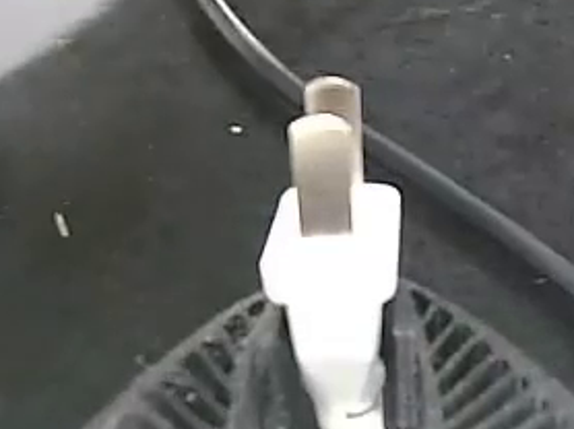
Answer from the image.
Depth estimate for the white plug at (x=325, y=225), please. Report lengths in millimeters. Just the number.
113

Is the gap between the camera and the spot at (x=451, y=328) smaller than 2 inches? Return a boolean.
False

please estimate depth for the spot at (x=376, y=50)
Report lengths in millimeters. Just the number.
169

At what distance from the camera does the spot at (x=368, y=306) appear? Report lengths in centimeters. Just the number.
11.8

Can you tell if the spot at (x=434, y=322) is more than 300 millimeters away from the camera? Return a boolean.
False

